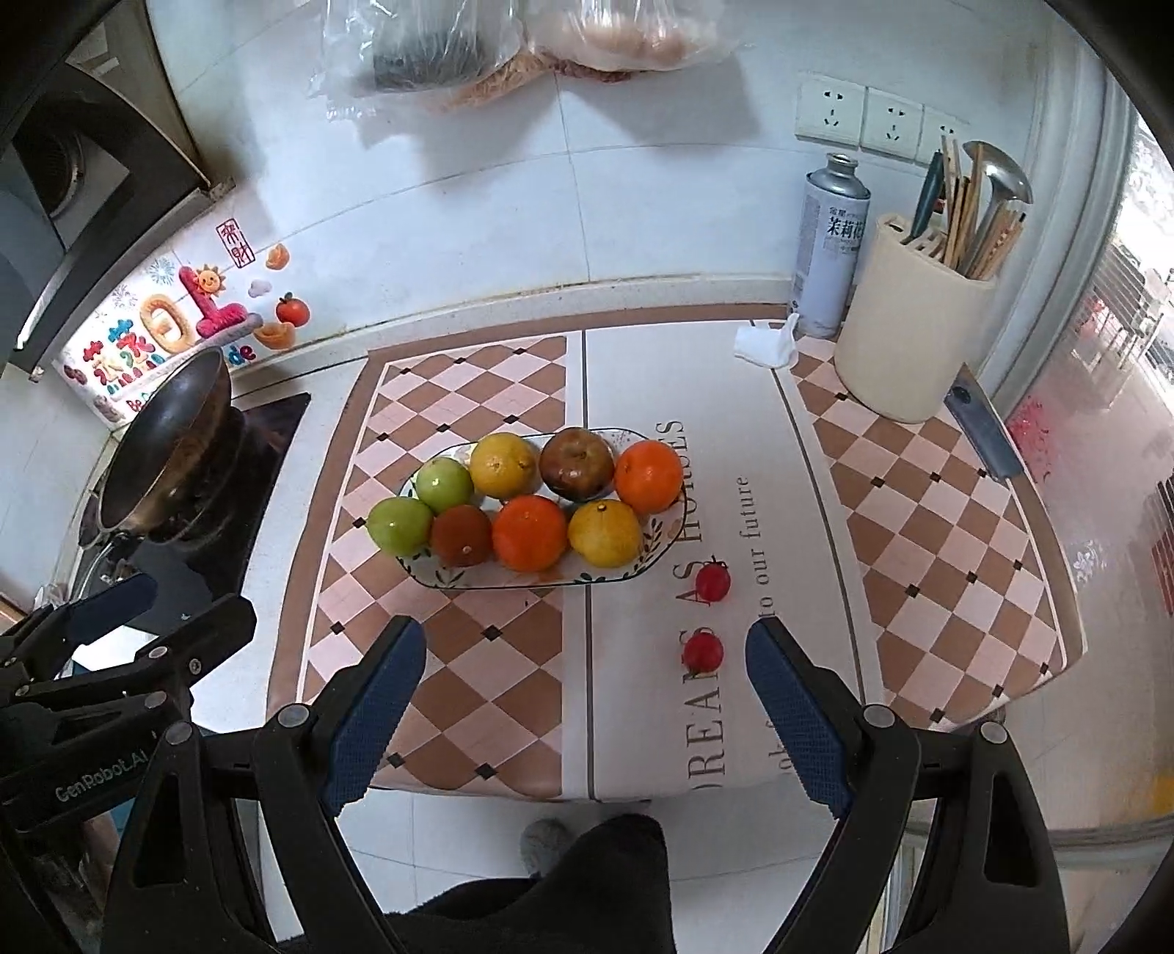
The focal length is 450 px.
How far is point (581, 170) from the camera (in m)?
0.418
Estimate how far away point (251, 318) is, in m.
0.538
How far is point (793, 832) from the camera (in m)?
0.785
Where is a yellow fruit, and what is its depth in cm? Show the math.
Position in the image: (605, 534)
Opposite edges: (570, 543), (639, 526)
Span in pixels = sqrt((639 - 570)**2 + (543 - 526)**2) = 71 px
Physical span ~ 5.7 cm
Distance from the camera = focal length * physical span / span in pixels = 450 * 5.7 / 71 = 36.1 cm
